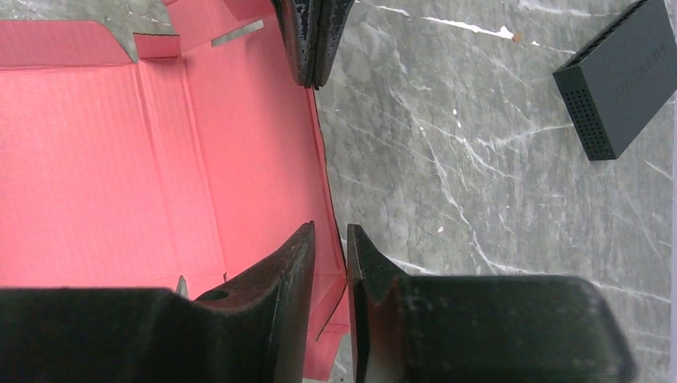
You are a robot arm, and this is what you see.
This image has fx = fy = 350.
Find the depth of the paper box at column 163, row 175.
A. 18.9 cm
B. 39.4 cm
C. 9.1 cm
D. 4.4 cm
A. 18.9 cm
Would a 12 cm advance of the TCP along its approach vector fall short of the black box at column 616, row 80?
A. Yes
B. No
A. Yes
L/R offset to the black box at column 616, row 80 from the tips?
A. 26.1 cm to the right
B. 26.1 cm to the left
A. 26.1 cm to the right
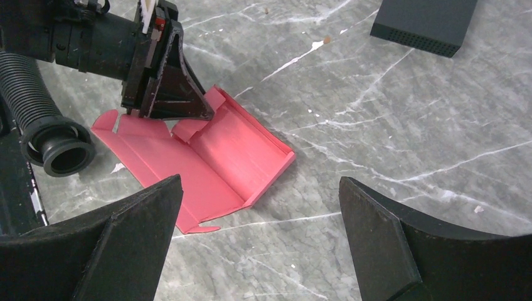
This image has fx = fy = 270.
Find the depth of the shallow red tray at column 229, row 158.
A. 33.5 cm
B. 71.3 cm
A. 33.5 cm
L/R offset to the shallow red tray at column 229, row 158 from the tips?
A. 4.5 cm to the right
B. 4.5 cm to the left
B. 4.5 cm to the left
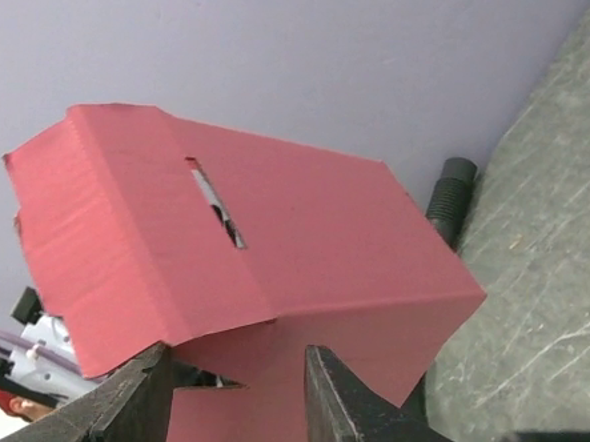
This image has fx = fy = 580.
Find the depth of the paper box at column 336, row 274.
A. 8.6 cm
B. 18.0 cm
C. 79.8 cm
D. 37.9 cm
B. 18.0 cm
L/R offset to the paper box at column 336, row 274 from the tips?
A. 2.9 cm to the right
B. 2.9 cm to the left
A. 2.9 cm to the right
